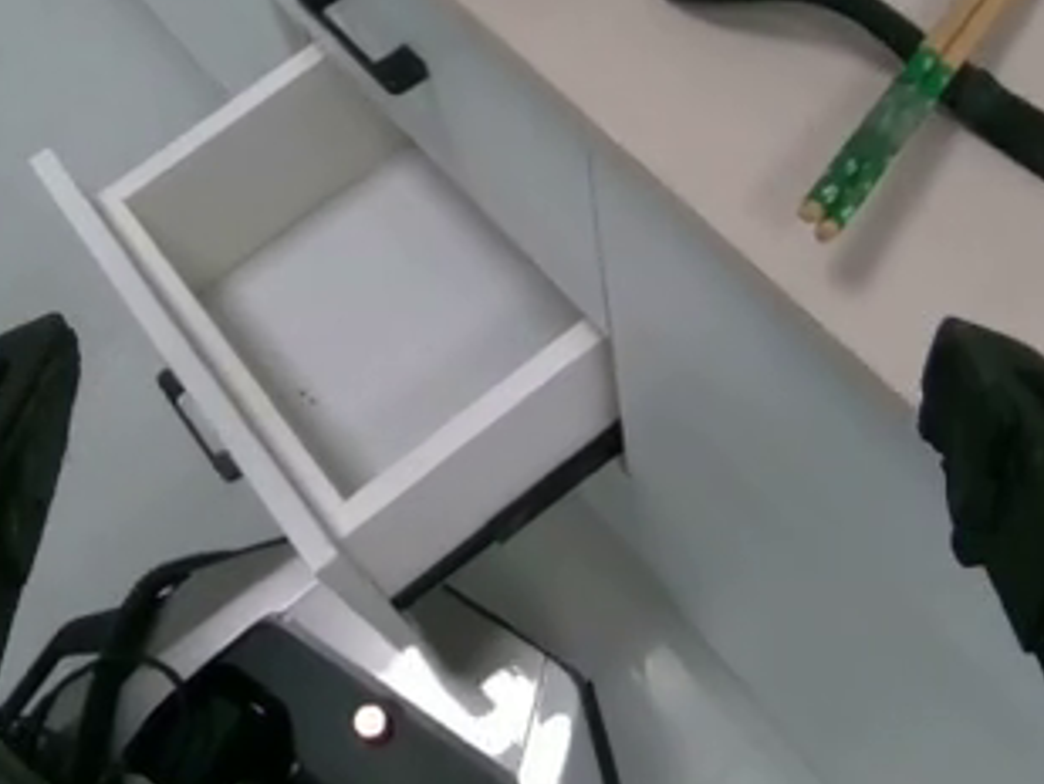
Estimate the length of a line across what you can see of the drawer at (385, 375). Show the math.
Actual size ≈ 34.3 cm
Endpoints: (167, 150), (510, 505)
Apparent size = √((510 - 167)² + (505 - 150)²) = 494 px
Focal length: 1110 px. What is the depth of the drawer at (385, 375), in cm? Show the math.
Depth = focal length · actual size / apparent size = 1110 · 34.3 / 494 = 77.1 cm
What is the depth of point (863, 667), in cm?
60.2
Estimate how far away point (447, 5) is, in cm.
42.3
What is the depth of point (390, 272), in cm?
85.2
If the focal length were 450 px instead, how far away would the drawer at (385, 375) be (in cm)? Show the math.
Depth = focal length · actual size / apparent size = 450 · 34.3 / 494 = 31.2 cm
